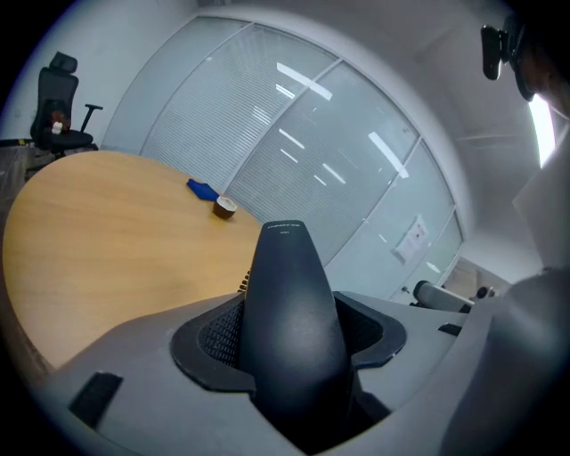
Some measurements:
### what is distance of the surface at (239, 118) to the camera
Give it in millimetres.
833 mm

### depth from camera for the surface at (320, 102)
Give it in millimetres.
822 mm

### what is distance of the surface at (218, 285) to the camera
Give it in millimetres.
267 mm

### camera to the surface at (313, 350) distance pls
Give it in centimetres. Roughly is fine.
6 cm

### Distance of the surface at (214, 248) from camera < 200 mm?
no

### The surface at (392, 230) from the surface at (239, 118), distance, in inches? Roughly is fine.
65 in

